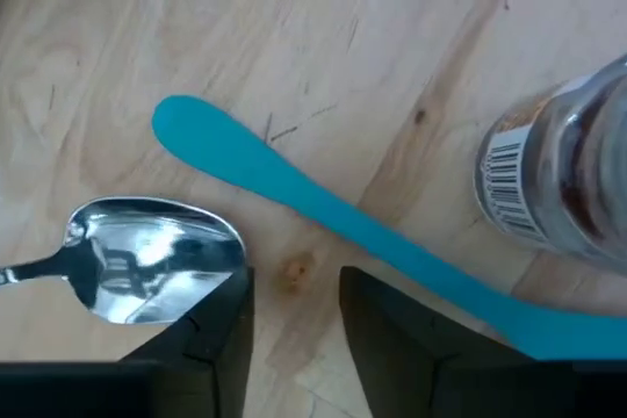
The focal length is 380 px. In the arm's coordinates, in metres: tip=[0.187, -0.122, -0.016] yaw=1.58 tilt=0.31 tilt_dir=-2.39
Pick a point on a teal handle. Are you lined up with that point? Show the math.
Teal handle: at (351, 215)
Spot straight below the gripper: (294, 277)
Offset right in the image: about 0.015 m
Offset up in the image: about 0.019 m
Image right, in the arm's axes = (cos(yaw), sin(yaw)) = (cos(1.58), sin(1.58)) = (-0.009, 1.000)
Image up, in the arm's axes = (-sin(yaw), cos(yaw)) = (-1.000, -0.009)
Move = offset right * image right + offset up * image up = 0.015 * (-0.009, 1.000) + 0.019 * (-1.000, -0.009) = (-0.019, 0.015) m
New position = tip + move = (0.187, -0.122) + (-0.019, 0.015) = (0.168, -0.107) m
Length of the move = sqrt((-0.019)^2 + 0.015^2) = 0.024 m
Lined up (within 0.02 m)? 0.024 >= 0.02, so no
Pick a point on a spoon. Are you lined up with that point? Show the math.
Spoon: at (158, 256)
Spot straight below the gripper: (294, 277)
Offset right in the image: about -0.042 m
Offset up in the image: about 0.005 m
Image right, in the arm's axes = (cos(yaw), sin(yaw)) = (cos(1.58), sin(1.58)) = (-0.009, 1.000)
Image up, in the arm's axes = (-sin(yaw), cos(yaw)) = (-1.000, -0.009)
Move = offset right * image right + offset up * image up = -0.042 * (-0.009, 1.000) + 0.005 * (-1.000, -0.009) = (-0.005, -0.042) m
New position = tip + move = (0.187, -0.122) + (-0.005, -0.042) = (0.182, -0.164) m
Length of the move = sqrt((-0.005)^2 + (-0.042)^2) = 0.042 m
Lined up (within 0.02 m)? 0.042 >= 0.02, so no
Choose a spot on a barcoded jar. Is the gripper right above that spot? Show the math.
Barcoded jar: at (566, 163)
Spot straight below the gripper: (294, 277)
Offset right in the image: about 0.052 m
Offset up in the image: about 0.033 m
Image right, in the arm's axes = (cos(yaw), sin(yaw)) = (cos(1.58), sin(1.58)) = (-0.009, 1.000)
Image up, in the arm's axes = (-sin(yaw), cos(yaw)) = (-1.000, -0.009)
Move = offset right * image right + offset up * image up = 0.052 * (-0.009, 1.000) + 0.033 * (-1.000, -0.009) = (-0.033, 0.052) m
New position = tip + move = (0.187, -0.122) + (-0.033, 0.052) = (0.154, -0.070) m
Length of the move = sqrt((-0.033)^2 + 0.052^2) = 0.062 m
Lined up (within 0.02 m)? 0.062 >= 0.02, so no
